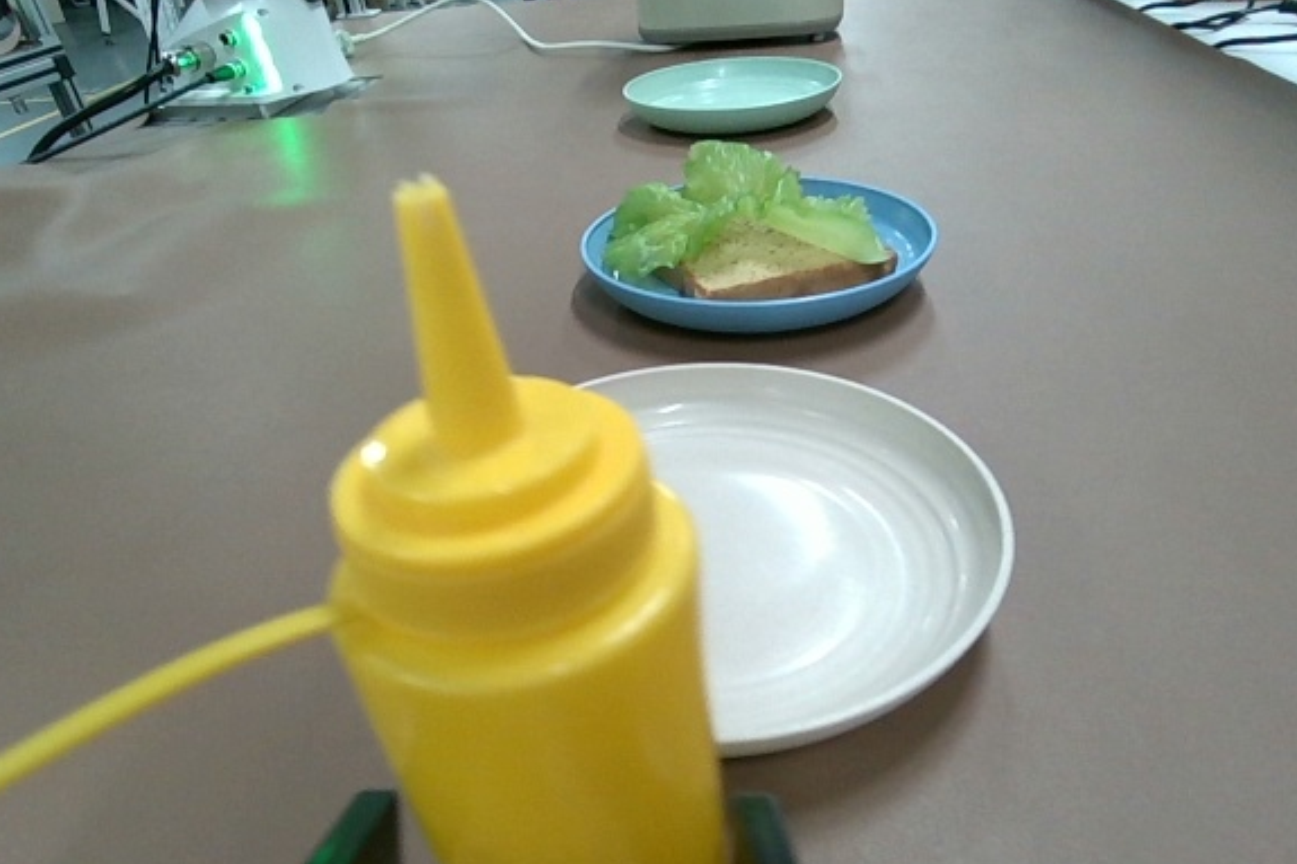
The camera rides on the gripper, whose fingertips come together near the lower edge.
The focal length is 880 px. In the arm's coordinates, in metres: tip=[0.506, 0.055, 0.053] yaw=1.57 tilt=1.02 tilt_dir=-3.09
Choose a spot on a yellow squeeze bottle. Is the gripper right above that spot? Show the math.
Yellow squeeze bottle: pixel (517, 637)
Going straight down, the gripper lands at: (568, 835)
Gap right in the picture: about 0.006 m (as if seen from straight overhead; perspective puts the point's pixel left of the landing spot)
Gap up in the picture: about -0.023 m (as if seen from straight overhead; perspective puts the point's pixel above the landing spot)
Picture right, in the arm's axes = (cos(yaw), sin(yaw)) = (cos(1.57), sin(1.57)) = (0.001, 1.000)
Picture up, in the arm's axes = (-sin(yaw), cos(yaw)) = (-1.000, 0.001)
Move = gap right * picture right + gap up * picture up = 0.006 * (0.001, 1.000) + (-0.023) * (-1.000, 0.001) = (0.023, 0.006) m
Goal = tip + move = (0.506, 0.055) + (0.023, 0.006) = (0.529, 0.061) m
Length of the move = sqrt(0.023^2 + 0.006^2) = 0.024 m
Lined up (within 0.02 m)? 0.024 >= 0.02, so no
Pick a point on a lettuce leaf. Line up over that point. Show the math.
Lettuce leaf: pixel (662, 226)
Going straight down, the gripper lands at: (568, 835)
Gap right in the picture: about 0.035 m
Gap up in the picture: about 0.402 m
Picture right, in the arm's axes = (cos(yaw), sin(yaw)) = (cos(1.57), sin(1.57)) = (0.001, 1.000)
Picture up, in the arm's axes = (-sin(yaw), cos(yaw)) = (-1.000, 0.001)
Move = gap right * picture right + gap up * picture up = 0.035 * (0.001, 1.000) + 0.402 * (-1.000, 0.001) = (-0.402, 0.035) m
Goal = tip + move = (0.506, 0.055) + (-0.402, 0.035) = (0.104, 0.090) m
Length of the move = sqrt((-0.402)^2 + 0.035^2) = 0.404 m
Lined up to begin with (within 0.02 m)? 0.404 >= 0.02, so no
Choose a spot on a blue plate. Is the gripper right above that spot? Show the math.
Blue plate: pixel (907, 231)
Going straight down, the gripper lands at: (568, 835)
Gap right in the picture: about 0.174 m
Gap up in the picture: about 0.395 m
Picture right, in the arm's axes = (cos(yaw), sin(yaw)) = (cos(1.57), sin(1.57)) = (0.001, 1.000)
Picture up, in the arm's axes = (-sin(yaw), cos(yaw)) = (-1.000, 0.001)
Move = gap right * picture right + gap up * picture up = 0.174 * (0.001, 1.000) + 0.395 * (-1.000, 0.001) = (-0.395, 0.174) m
Goal = tip + move = (0.506, 0.055) + (-0.395, 0.174) = (0.111, 0.229) m
Length of the move = sqrt((-0.395)^2 + 0.174^2) = 0.432 m
Lined up (within 0.02 m)? 0.432 >= 0.02, so no
